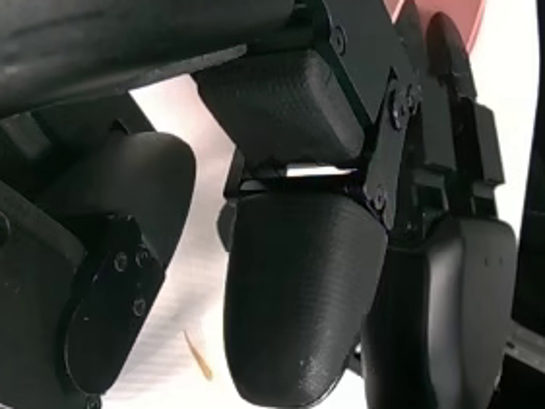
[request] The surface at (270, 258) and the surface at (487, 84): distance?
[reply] 48.0 cm
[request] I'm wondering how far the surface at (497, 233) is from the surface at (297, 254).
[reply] 19.9 cm
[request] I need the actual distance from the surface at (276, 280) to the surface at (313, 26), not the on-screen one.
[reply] 4.3 cm
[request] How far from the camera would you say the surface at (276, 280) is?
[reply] 13.2 cm
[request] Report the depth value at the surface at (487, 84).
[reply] 57.4 cm
